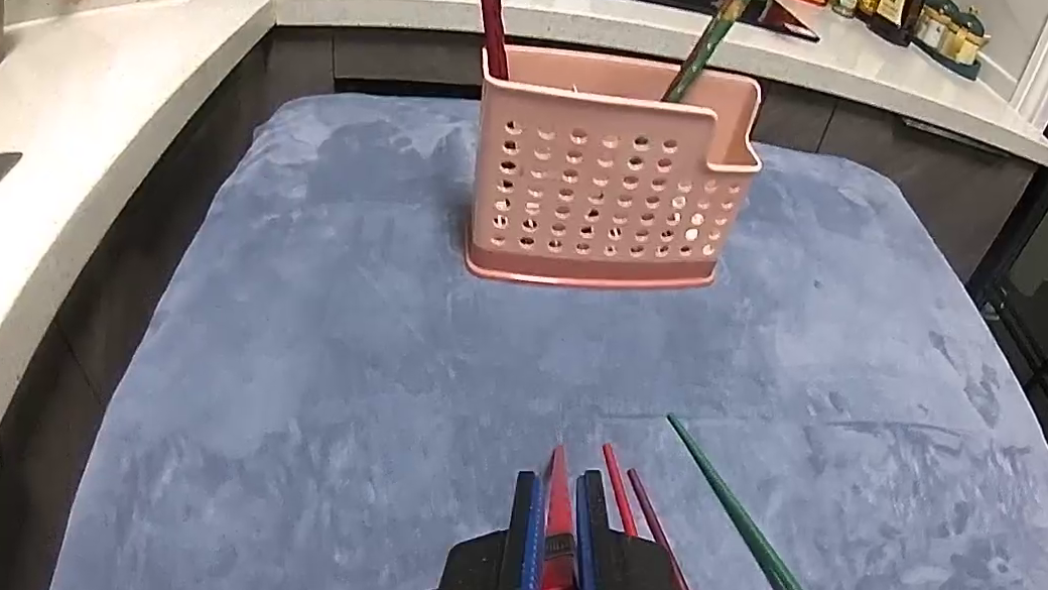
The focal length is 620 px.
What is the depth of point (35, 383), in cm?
29.6
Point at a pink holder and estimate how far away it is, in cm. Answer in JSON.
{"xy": [599, 184], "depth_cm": 37.4}
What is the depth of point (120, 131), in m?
0.39
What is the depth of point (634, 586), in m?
0.09
